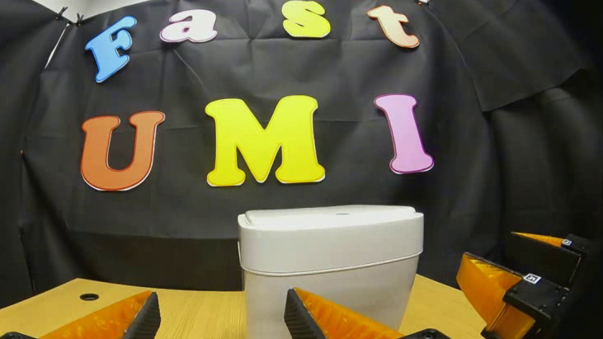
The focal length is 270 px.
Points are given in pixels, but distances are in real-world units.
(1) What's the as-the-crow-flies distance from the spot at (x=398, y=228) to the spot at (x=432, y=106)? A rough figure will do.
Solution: 0.77 meters.
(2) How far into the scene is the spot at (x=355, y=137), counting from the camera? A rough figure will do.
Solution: 0.77 meters.
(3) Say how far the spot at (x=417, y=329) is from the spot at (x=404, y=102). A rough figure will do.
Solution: 0.73 meters.
